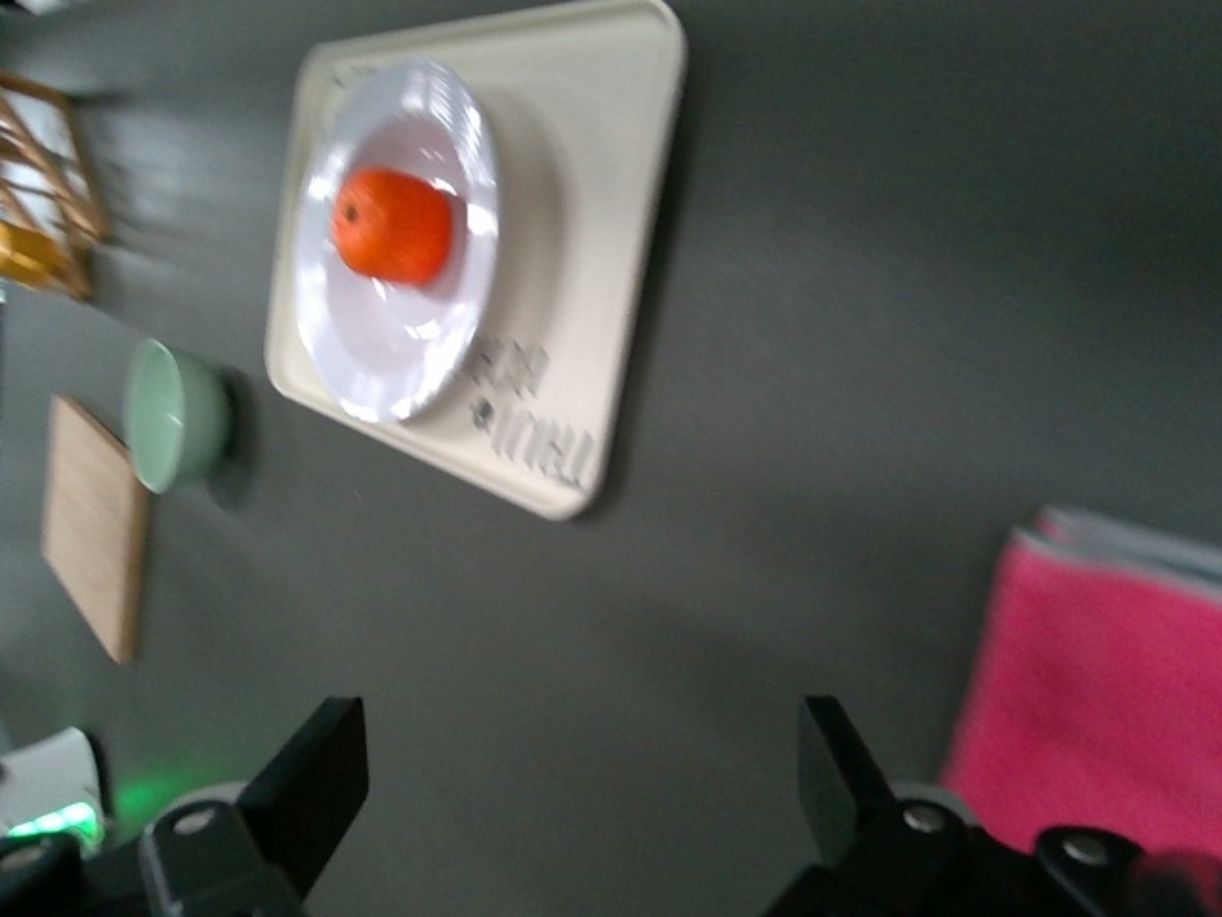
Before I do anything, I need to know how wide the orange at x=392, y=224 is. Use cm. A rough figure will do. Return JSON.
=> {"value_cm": 7}
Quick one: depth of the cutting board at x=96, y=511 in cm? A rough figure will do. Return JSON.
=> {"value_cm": 92}
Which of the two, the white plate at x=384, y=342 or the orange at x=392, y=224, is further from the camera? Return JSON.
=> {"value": "white plate"}
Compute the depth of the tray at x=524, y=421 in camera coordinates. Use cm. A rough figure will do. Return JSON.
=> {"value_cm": 43}
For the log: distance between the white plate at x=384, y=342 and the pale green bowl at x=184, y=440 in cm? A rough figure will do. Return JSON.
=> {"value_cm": 25}
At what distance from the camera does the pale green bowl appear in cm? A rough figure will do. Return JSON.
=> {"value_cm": 64}
